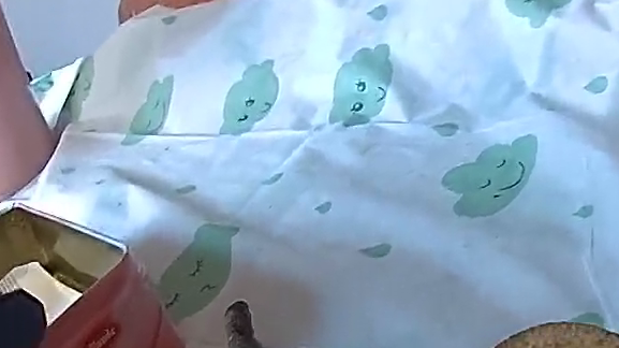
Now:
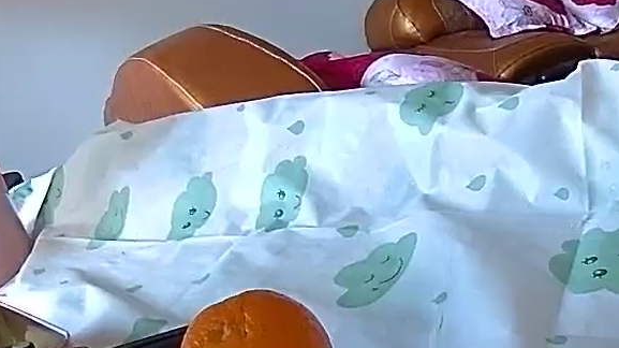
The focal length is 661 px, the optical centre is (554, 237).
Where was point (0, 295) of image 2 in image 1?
[23, 199]
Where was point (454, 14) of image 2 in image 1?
out of view
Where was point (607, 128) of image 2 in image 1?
out of view
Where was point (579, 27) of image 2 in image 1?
out of view
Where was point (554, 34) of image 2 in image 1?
out of view
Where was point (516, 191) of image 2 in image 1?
out of view
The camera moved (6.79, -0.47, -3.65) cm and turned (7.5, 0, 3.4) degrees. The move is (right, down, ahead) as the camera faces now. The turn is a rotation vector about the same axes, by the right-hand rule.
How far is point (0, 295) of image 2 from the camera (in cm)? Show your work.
Same point in image 1: (23, 199)
Lens distortion: too large to triangulate
Depth ≈ 38.7 cm
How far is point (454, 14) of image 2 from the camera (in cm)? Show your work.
Same point in image 1: out of view, so can't triangulate
Depth ≈ 256.0 cm
